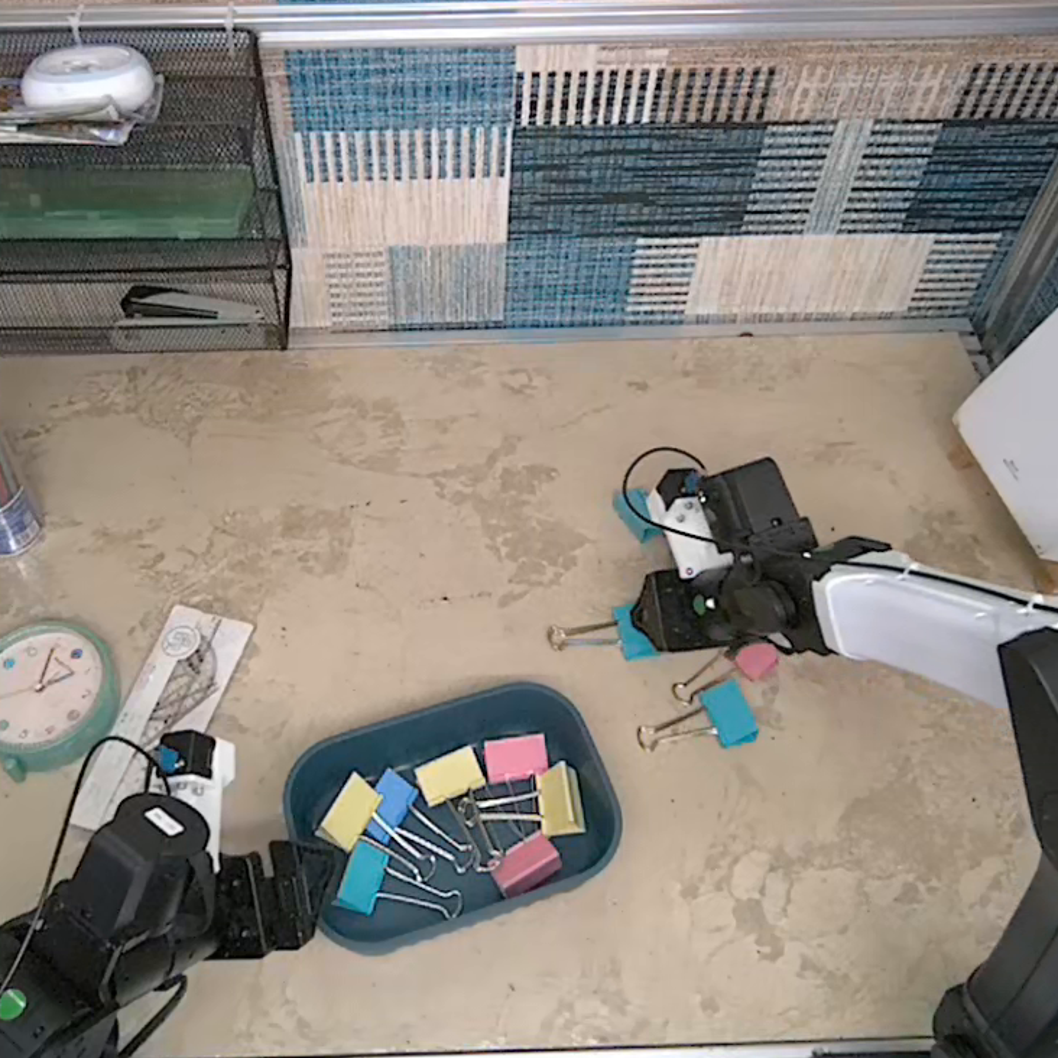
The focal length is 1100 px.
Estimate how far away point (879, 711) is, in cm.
94.7
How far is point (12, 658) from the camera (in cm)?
95.4
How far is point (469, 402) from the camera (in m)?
1.171
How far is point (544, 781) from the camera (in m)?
0.891
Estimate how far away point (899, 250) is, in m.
1.200
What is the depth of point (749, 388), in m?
1.183
